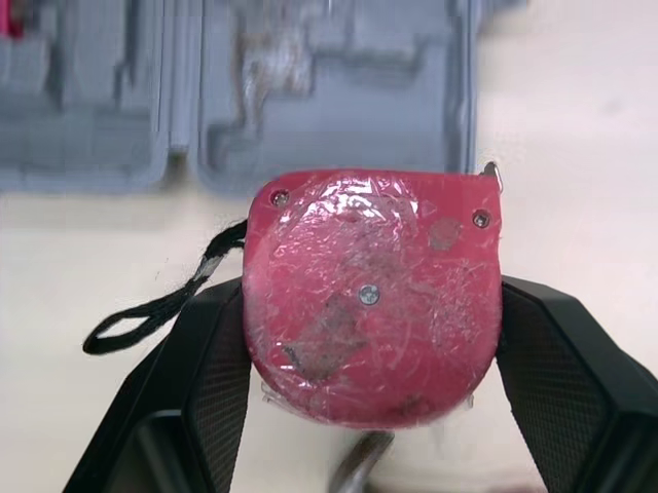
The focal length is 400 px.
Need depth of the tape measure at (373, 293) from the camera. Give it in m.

0.088 metres

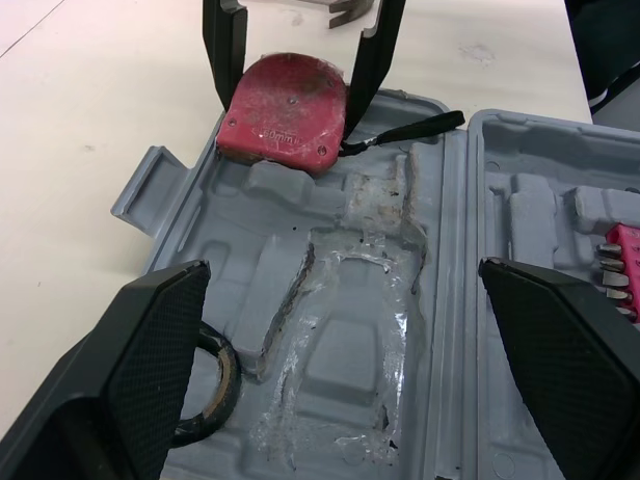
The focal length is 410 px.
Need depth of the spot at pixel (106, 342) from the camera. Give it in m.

0.061 metres

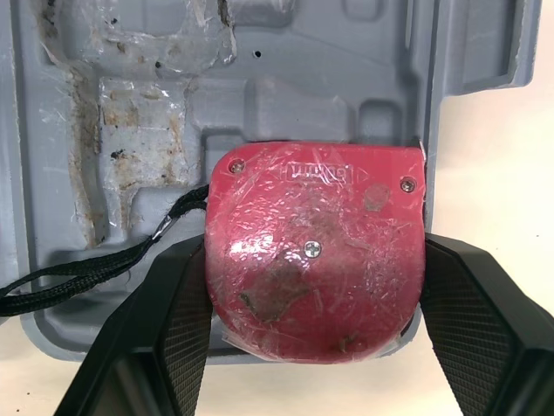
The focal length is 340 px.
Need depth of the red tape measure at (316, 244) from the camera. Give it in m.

0.085 metres

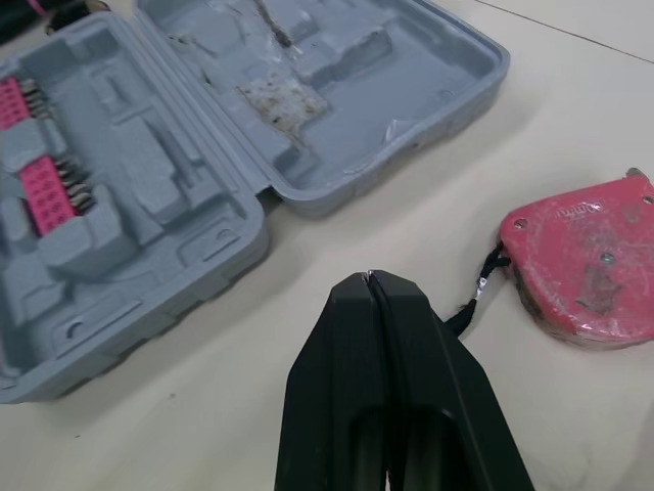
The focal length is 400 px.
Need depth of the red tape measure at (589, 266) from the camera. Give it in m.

0.137 metres

